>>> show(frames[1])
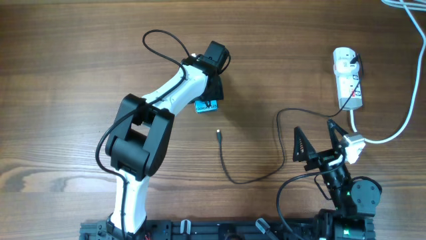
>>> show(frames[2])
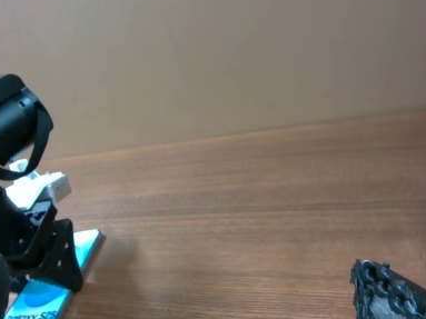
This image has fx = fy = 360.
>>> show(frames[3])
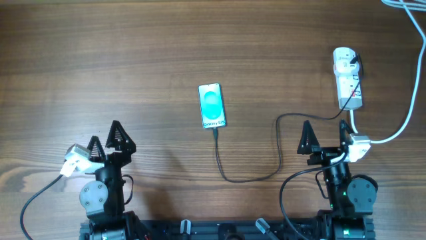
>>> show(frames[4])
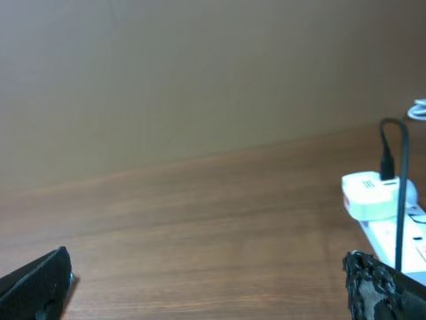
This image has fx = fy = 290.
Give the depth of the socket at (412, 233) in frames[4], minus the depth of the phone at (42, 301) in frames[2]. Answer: -0.085 m.
